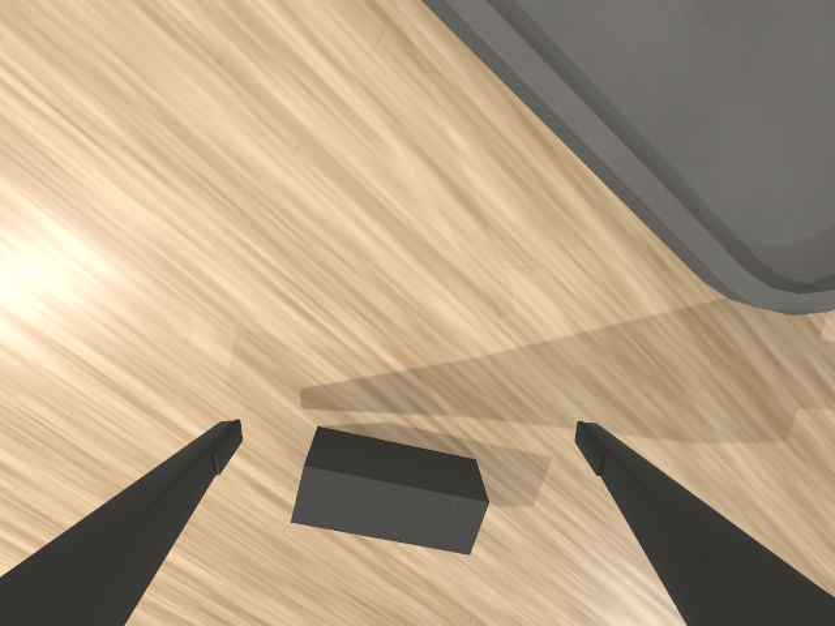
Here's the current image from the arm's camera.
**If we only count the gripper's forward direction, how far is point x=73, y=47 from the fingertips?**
~0.019 meters

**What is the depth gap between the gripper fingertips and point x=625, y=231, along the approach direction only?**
~0.024 meters

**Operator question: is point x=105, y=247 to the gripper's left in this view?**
yes

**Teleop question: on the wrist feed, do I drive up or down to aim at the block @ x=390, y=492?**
down

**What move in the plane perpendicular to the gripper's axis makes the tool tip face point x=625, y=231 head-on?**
0.072 meters to the right; 0.060 meters up

